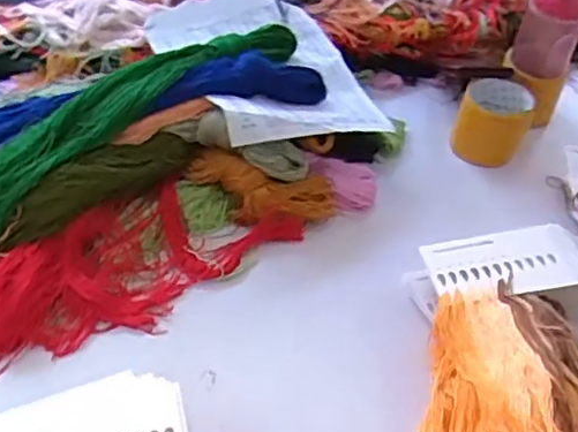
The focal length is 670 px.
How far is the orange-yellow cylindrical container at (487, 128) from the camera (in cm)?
81.7
